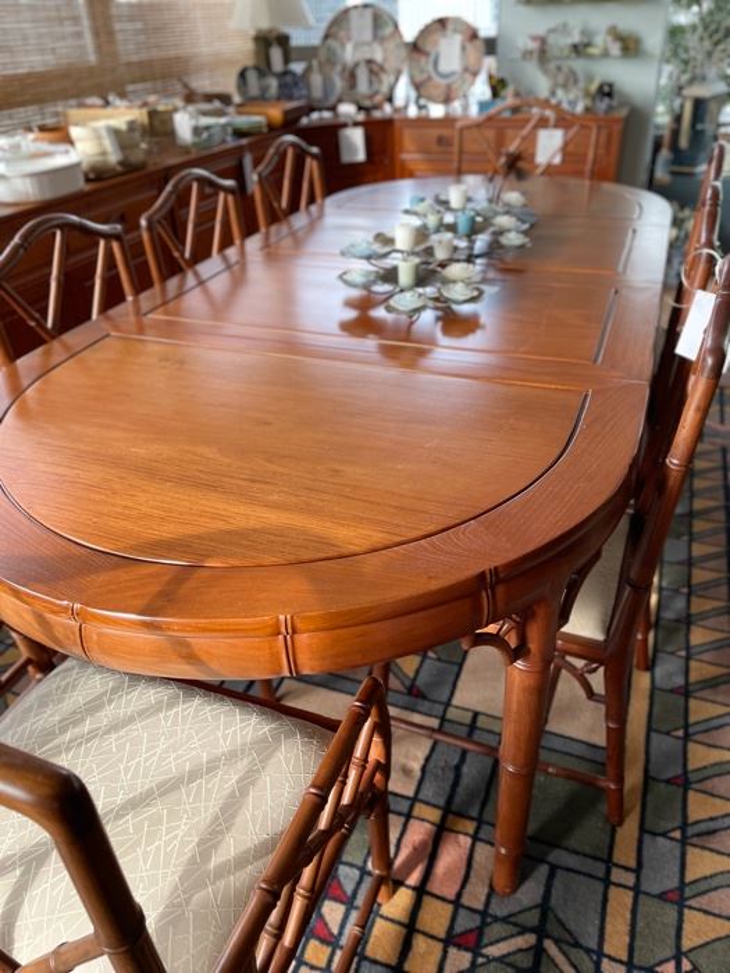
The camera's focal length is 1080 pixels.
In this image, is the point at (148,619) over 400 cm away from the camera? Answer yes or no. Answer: no
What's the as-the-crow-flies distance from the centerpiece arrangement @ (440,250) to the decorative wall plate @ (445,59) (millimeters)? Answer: 2448 mm
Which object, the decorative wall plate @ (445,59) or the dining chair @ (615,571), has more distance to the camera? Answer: the decorative wall plate
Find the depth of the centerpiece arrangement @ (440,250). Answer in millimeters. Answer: 2718 mm
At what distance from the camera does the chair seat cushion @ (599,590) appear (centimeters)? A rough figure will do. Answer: 204 cm
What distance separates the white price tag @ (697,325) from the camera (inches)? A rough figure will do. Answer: 78 in
